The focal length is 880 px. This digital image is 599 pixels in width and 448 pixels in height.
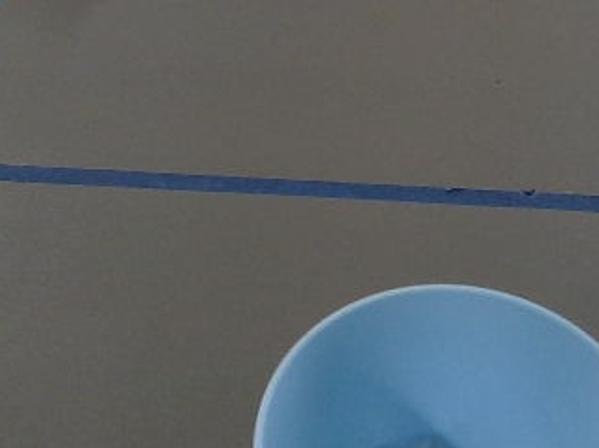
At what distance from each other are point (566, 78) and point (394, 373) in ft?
0.80

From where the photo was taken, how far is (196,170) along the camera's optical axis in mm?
359

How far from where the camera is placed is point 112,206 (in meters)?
0.34

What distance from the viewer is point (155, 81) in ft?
1.33

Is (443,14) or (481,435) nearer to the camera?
(481,435)

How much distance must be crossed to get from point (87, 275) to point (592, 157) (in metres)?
0.21

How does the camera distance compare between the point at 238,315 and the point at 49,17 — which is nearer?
the point at 238,315

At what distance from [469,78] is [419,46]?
3.5cm

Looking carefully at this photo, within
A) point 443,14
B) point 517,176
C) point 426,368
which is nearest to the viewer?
point 426,368

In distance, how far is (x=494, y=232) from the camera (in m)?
0.33

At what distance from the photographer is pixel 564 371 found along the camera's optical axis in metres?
0.18

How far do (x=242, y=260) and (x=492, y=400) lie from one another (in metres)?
0.14

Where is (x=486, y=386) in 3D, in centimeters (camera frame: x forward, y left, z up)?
(20.4, -4.4, -3.8)

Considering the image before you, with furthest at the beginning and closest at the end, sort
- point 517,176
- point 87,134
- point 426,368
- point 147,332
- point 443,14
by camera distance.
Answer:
point 443,14 → point 87,134 → point 517,176 → point 147,332 → point 426,368

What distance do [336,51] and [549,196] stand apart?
0.14m

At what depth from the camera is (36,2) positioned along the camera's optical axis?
461 millimetres

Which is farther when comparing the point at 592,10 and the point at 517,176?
the point at 592,10

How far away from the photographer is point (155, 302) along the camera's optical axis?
30.8cm

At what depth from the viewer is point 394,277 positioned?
0.31 m

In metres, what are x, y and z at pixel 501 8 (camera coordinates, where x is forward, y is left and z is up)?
(0.448, -0.106, 0.113)

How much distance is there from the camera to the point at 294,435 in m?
0.19

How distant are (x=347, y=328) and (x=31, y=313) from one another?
0.508 ft

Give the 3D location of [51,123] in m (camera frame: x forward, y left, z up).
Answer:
(0.384, 0.106, 0.043)
